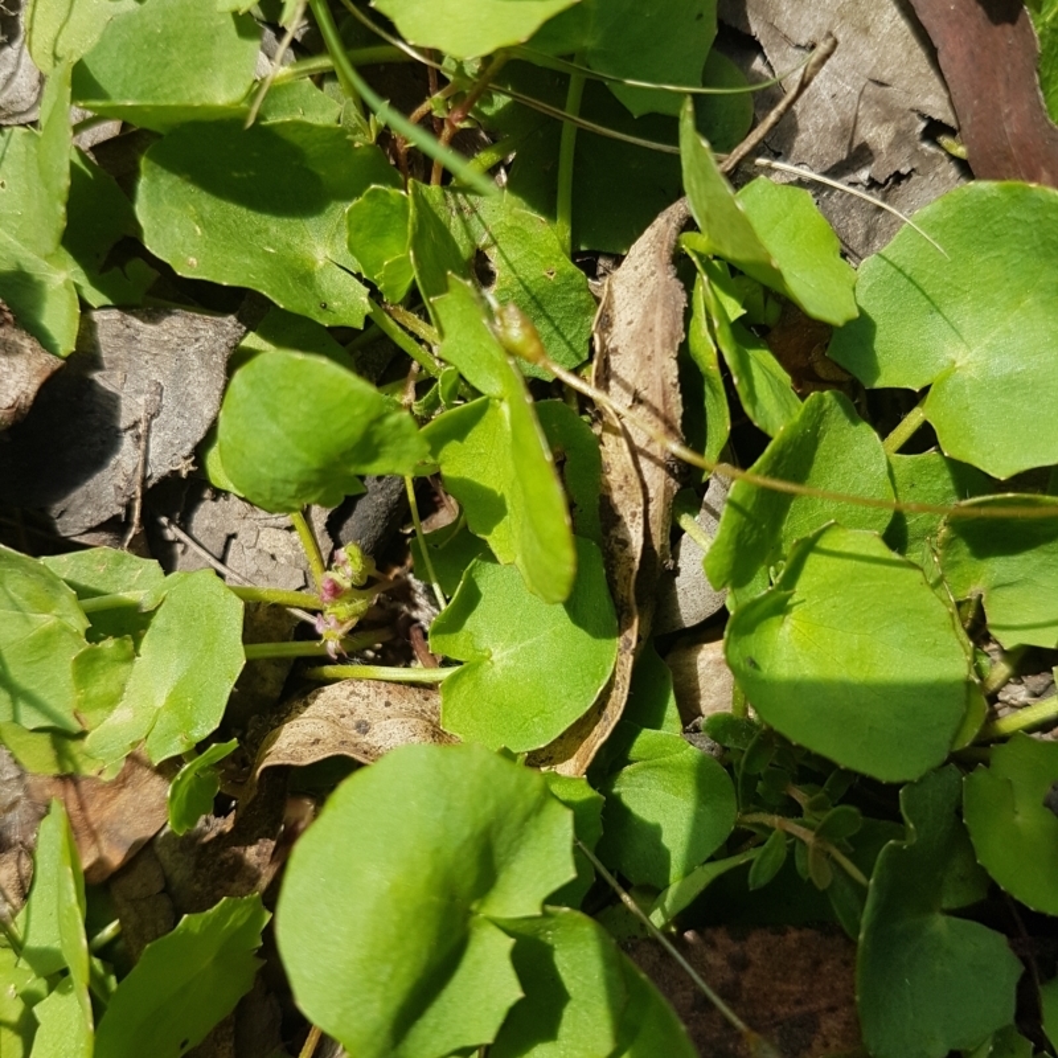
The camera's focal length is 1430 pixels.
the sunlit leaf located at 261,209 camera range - 23.6 centimeters
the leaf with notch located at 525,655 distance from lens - 22.6 centimeters
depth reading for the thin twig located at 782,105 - 22.7 centimeters
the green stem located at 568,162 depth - 23.8 centimeters
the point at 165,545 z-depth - 25.2 centimeters
